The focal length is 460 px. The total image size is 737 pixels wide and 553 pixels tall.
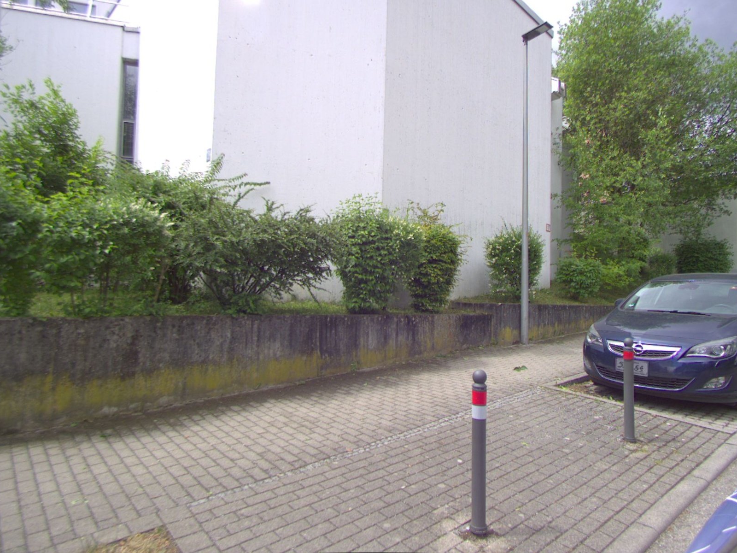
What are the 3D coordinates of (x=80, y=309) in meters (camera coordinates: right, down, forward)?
(-2.77, 0.30, 4.43)

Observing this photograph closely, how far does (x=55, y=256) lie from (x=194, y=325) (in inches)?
57.4

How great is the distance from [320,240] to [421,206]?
3843 millimetres

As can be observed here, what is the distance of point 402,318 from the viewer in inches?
284

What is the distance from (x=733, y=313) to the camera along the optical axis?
5093 millimetres

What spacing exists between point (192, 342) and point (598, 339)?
480 cm

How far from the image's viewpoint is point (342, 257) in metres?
6.27

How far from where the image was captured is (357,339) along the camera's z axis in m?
6.60

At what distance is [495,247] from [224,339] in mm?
6099

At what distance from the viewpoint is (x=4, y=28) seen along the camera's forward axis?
3.65 ft

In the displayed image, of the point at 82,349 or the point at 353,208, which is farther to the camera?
the point at 353,208

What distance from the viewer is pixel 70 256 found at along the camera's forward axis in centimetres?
417

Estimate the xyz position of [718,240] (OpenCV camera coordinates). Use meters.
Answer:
(14.47, -1.42, 18.70)

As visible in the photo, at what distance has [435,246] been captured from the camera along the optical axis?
25.4ft

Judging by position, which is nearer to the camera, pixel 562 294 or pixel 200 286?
pixel 200 286

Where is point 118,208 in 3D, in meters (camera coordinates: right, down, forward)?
(-2.43, -0.63, 4.48)

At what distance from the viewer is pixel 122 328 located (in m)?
4.60

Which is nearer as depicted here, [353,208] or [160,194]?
[160,194]

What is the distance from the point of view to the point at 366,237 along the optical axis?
654cm

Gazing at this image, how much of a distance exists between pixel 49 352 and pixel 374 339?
3974mm

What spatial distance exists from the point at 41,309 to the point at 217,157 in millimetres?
2745

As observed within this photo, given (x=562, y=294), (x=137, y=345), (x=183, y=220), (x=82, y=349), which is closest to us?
(x=82, y=349)

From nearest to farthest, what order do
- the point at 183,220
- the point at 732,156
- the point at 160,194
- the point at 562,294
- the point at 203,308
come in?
the point at 183,220
the point at 160,194
the point at 203,308
the point at 562,294
the point at 732,156
